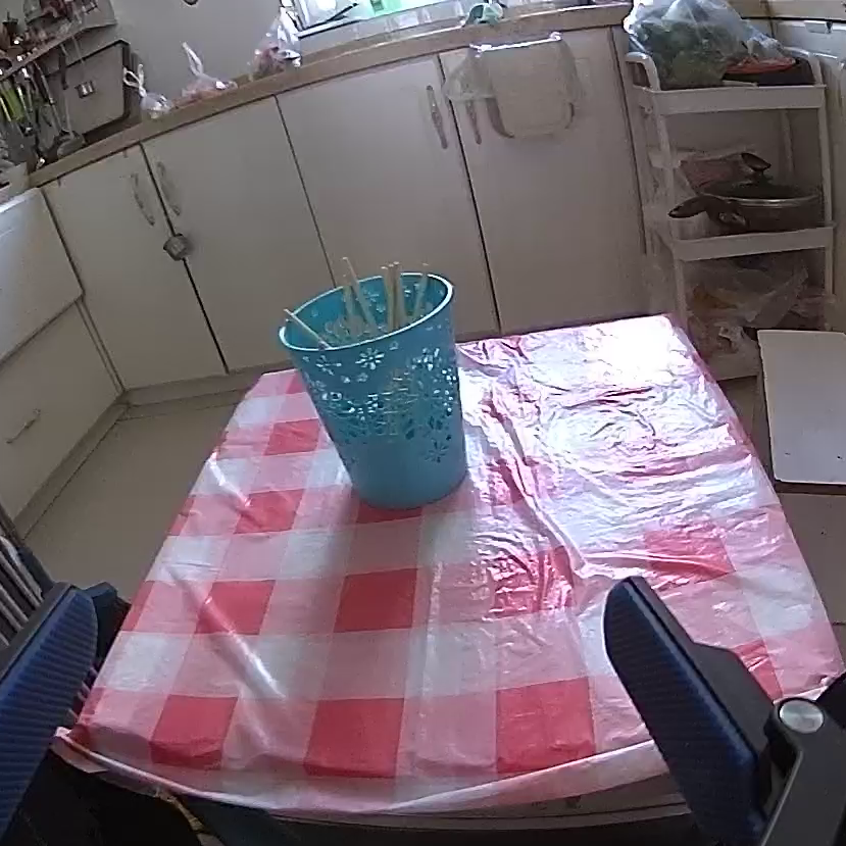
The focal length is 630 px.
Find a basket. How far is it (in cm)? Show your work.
Location: (388, 391)
Edge pixels: (317, 411), (459, 379)
Size in the image = √((459 - 317)² + (411 - 379)²) = 146 px
Real size ≈ 10.8 cm
Distance = focal length × real size / size in the image = 630 × 10.8 / 146 = 46.6 cm
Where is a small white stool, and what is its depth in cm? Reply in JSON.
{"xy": [824, 446], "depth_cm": 60.6}
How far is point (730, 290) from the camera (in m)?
1.10
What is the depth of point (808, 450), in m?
0.61
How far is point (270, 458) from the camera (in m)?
0.62
